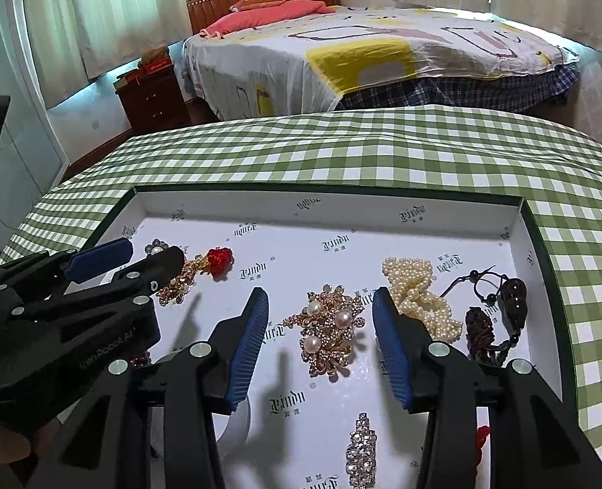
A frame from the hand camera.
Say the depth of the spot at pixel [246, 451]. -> 115mm
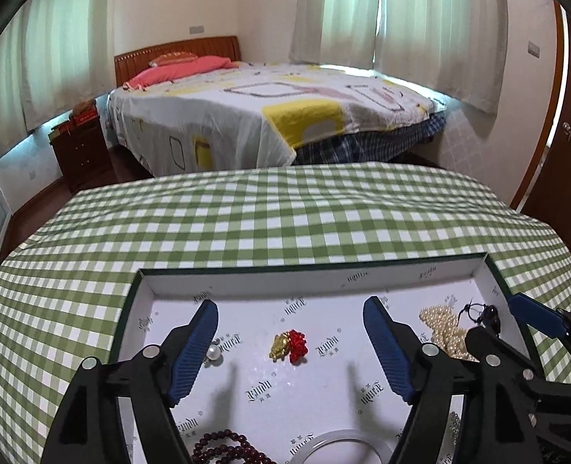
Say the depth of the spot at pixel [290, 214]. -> 267mm
